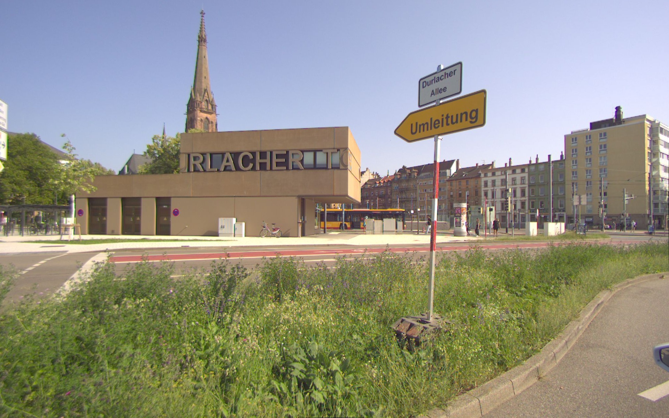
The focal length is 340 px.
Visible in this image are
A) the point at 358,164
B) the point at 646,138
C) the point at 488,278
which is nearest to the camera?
the point at 488,278

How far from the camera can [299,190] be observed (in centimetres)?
2439

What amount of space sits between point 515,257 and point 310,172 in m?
17.2

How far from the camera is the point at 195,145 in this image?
1013 inches

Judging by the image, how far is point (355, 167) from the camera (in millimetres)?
30020

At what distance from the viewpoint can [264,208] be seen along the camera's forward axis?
975 inches

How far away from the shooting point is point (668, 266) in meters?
9.53

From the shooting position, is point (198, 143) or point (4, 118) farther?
point (198, 143)

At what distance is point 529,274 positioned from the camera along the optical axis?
7.56 m

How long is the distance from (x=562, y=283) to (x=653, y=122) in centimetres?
9868

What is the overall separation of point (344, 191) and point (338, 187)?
1.63ft

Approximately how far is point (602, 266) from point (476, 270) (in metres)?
3.09

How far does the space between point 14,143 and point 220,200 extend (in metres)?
81.8

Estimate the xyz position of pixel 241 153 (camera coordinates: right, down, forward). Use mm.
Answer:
(-7042, -4120, 25209)

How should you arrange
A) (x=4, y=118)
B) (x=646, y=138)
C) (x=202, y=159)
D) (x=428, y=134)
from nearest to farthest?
(x=428, y=134) → (x=4, y=118) → (x=202, y=159) → (x=646, y=138)

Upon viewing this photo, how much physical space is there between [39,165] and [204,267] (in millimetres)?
92896

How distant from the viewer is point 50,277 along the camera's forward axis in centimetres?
739

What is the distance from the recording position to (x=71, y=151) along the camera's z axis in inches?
764

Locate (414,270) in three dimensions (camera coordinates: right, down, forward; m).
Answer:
(1.51, 1.11, 6.68)

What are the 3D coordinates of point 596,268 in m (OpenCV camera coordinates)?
(5.60, 1.19, 7.42)

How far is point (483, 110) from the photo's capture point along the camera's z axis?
3.17 metres

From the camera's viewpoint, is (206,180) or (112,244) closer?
(112,244)

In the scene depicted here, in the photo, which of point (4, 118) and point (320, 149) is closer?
point (4, 118)
